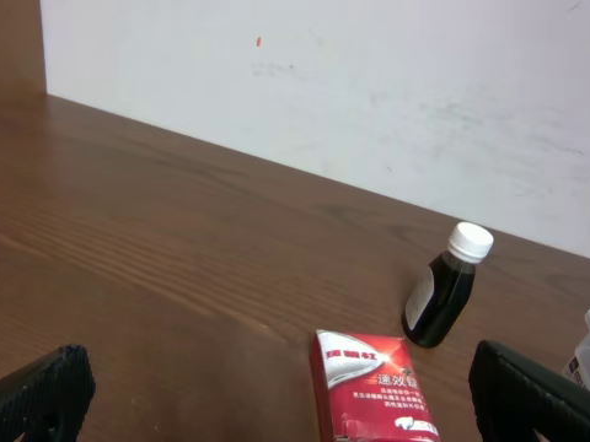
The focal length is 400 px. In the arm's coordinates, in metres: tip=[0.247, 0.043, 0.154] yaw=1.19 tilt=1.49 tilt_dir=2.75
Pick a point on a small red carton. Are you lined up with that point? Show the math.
Small red carton: at (369, 393)
Where the gripper would land, going straight down: below the picture
Gap right in the picture ~ 0.095 m
Gap up in the picture ~ 0.097 m
Picture right, in the arm's axes = (cos(yaw), sin(yaw)) = (cos(1.19), sin(1.19)) = (0.372, 0.928)
Picture up, in the arm's axes = (-sin(yaw), cos(yaw)) = (-0.928, 0.372)
Move = gap right * picture right + gap up * picture up = 0.095 * (0.372, 0.928) + 0.097 * (-0.928, 0.372) = (-0.055, 0.124) m
New position = tip + move = (0.247, 0.043) + (-0.055, 0.124) = (0.192, 0.167) m
Distance to move = sqrt((-0.055)**2 + 0.124**2) = 0.136 m
Lined up (within 0.02 m)? 0.136 >= 0.02, so no
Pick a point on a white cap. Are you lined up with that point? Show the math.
White cap: at (470, 240)
Where the gripper would land, going straight down: below the picture
Gap right in the picture ~ 0.170 m
Gap up in the picture ~ 0.193 m
Picture right, in the arm's axes = (cos(yaw), sin(yaw)) = (cos(1.19), sin(1.19)) = (0.372, 0.928)
Picture up, in the arm's axes = (-sin(yaw), cos(yaw)) = (-0.928, 0.372)
Move = gap right * picture right + gap up * picture up = 0.170 * (0.372, 0.928) + 0.193 * (-0.928, 0.372) = (-0.116, 0.230) m
New position = tip + move = (0.247, 0.043) + (-0.116, 0.230) = (0.131, 0.273) m
Distance to move = sqrt((-0.116)**2 + 0.230**2) = 0.258 m
Lined up (within 0.02 m)? 0.258 >= 0.02, so no
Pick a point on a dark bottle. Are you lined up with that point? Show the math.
Dark bottle: at (443, 290)
Where the gripper would land, going straight down: below the picture
Gap right in the picture ~ 0.169 m
Gap up in the picture ~ 0.188 m
Picture right, in the arm's axes = (cos(yaw), sin(yaw)) = (cos(1.19), sin(1.19)) = (0.372, 0.928)
Picture up, in the arm's axes = (-sin(yaw), cos(yaw)) = (-0.928, 0.372)
Move = gap right * picture right + gap up * picture up = 0.169 * (0.372, 0.928) + 0.188 * (-0.928, 0.372) = (-0.112, 0.227) m
New position = tip + move = (0.247, 0.043) + (-0.112, 0.227) = (0.135, 0.270) m
Distance to move = sqrt((-0.112)**2 + 0.227**2) = 0.253 m
Lined up (within 0.02 m)? 0.253 >= 0.02, so no
